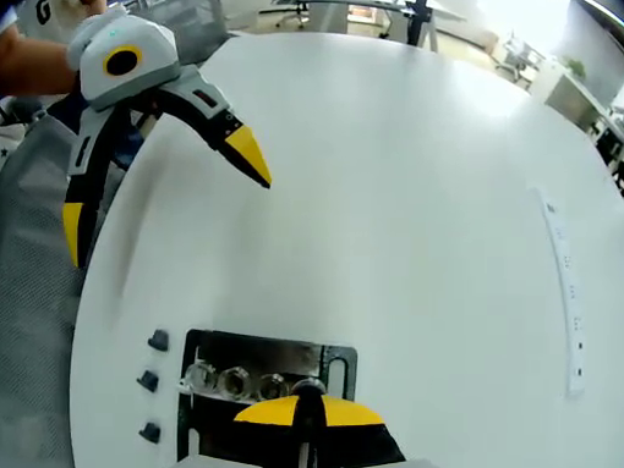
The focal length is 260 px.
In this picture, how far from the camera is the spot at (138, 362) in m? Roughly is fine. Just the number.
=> 0.17
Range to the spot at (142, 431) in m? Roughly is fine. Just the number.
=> 0.13
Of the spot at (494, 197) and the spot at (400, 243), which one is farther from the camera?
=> spot at (494, 197)
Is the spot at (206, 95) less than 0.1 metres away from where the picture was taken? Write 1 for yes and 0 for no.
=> 0
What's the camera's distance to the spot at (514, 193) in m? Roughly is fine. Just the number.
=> 0.28
